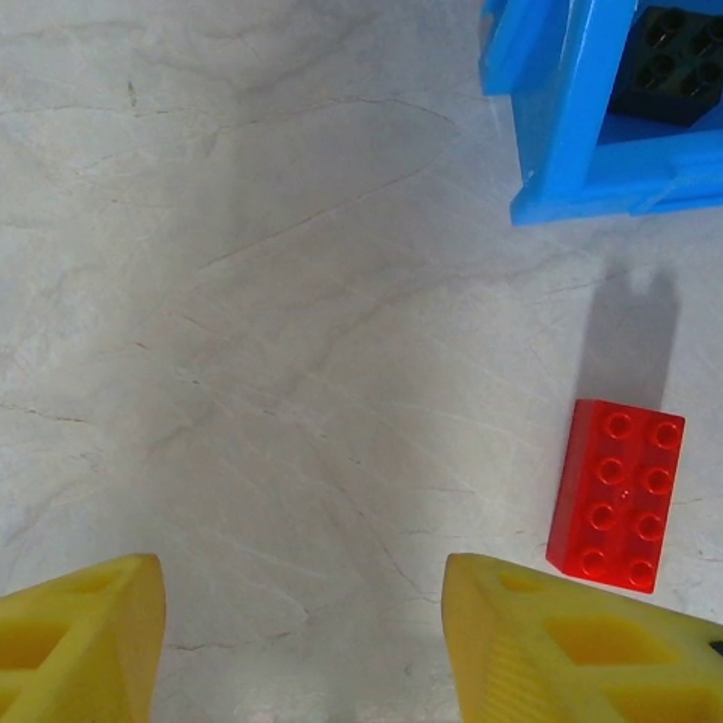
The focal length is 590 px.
### If the image is revealed gradually from the bottom up, which of the red brick at (618, 491) or the black brick at (675, 64) appears last?
The black brick

### If the red brick at (618, 491) were shoved to the right across the picture, would it head toward the middle or the edge?
The edge

### After the wrist spins the camera 180 degrees about its viewing axis, where does the red brick at (618, 491) appear, right or left?
Left

### In a y-up frame laid over the photo, is the y component of the offset vector from the red brick at (618, 491) toward the black brick at (675, 64) negative or positive?
Positive

